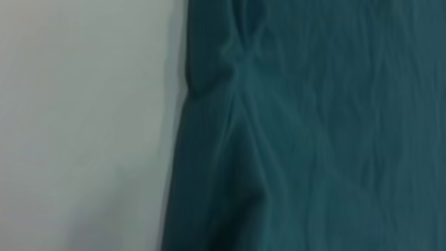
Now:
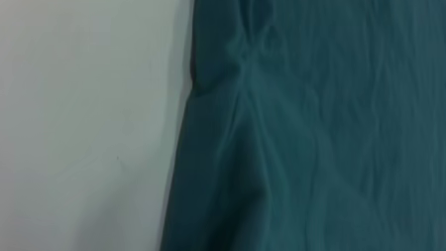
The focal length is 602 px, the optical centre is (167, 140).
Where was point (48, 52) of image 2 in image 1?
[42, 64]
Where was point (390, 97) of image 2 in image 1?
[391, 90]
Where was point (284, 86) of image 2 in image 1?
[281, 85]
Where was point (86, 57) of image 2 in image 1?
[80, 67]
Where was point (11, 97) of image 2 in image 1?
[6, 111]
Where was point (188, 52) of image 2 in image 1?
[183, 56]
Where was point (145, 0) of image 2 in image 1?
[138, 7]
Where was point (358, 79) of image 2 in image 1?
[357, 74]
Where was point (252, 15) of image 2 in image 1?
[245, 17]
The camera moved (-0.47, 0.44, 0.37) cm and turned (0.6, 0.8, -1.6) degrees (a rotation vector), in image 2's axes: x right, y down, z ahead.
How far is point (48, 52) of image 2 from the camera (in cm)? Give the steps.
Same point in image 1: (42, 64)
Lens distortion: small
Corrected for the turn = (42, 64) rotated by (-0.6, -0.8, 1.6) degrees = (35, 67)
Parallax in y = 67 − 52 = 15 px
Pixels from centre = 67 − 140 = -73 px
Depth = (focal length × move down − pixels from centre × move ahead) ÷ parallax = (602 × 0.44 − (-73) × 0.37) ÷ 15 = (264.88 − (-27.01)) ÷ 15 = 291.89 ÷ 15 = 19.5 cm
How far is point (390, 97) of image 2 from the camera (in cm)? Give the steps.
Same point in image 1: (391, 90)
Lens distortion: small
Corrected for the turn = (391, 90) rotated by (-0.6, -0.8, 1.6) degrees = (383, 103)
Parallax in x = 383 − 390 = -7 px, too small to triangulate
Depth ≈ 49.9 cm
